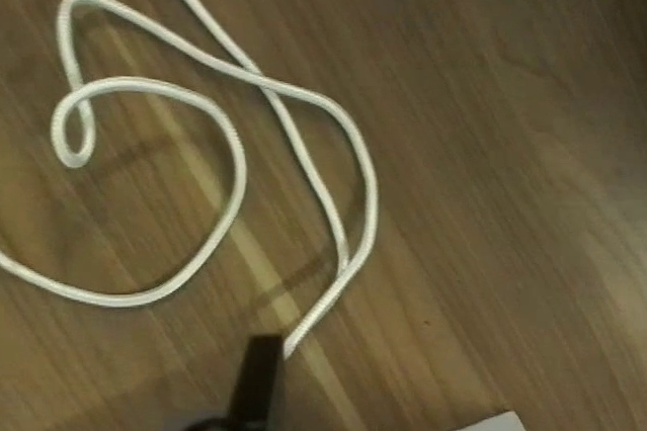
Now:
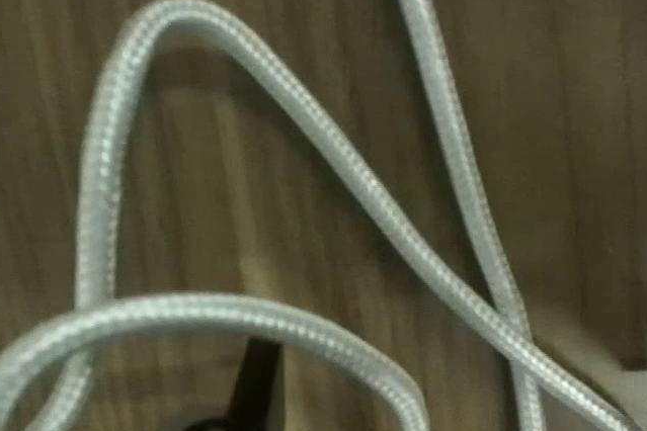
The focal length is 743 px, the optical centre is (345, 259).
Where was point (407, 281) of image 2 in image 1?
[209, 72]
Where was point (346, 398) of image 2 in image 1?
[208, 131]
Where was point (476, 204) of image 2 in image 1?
[219, 29]
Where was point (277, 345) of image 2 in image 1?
on the gripper
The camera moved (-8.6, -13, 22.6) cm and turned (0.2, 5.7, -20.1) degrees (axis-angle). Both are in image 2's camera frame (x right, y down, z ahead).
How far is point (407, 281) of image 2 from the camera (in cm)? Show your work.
Same point in image 1: (209, 72)
Lens distortion: small
Corrected for the turn = (209, 72) rotated by (-0.2, -5.7, 20.1) degrees = (207, 22)
Shift in y = 22 - 281 = -259 px
Pixels from centre = 22 - 259 = -237 px
Depth = (focal length * move down - pixels from centre * move ahead) / shift = (743 * (-13) - (-237) * 22.6) / (-259) = (-9659 - (-5356.2)) / (-259) = -4302.8 / (-259) = 16.6 cm
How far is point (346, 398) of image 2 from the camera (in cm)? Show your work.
Same point in image 1: (208, 131)
Lens distortion: small
Corrected for the turn = (208, 131) rotated by (-0.2, -5.7, 20.1) degrees = (185, 78)
Shift in y = 78 - 398 = -320 px
Pixels from centre = 78 - 259 = -181 px
Depth = (focal length * move down - pixels from centre * move ahead) / shift = (743 * (-13) - (-181) * 22.6) / (-320) = (-9659 - (-4090.6)) / (-320) = -5568.4 / (-320) = 17.4 cm
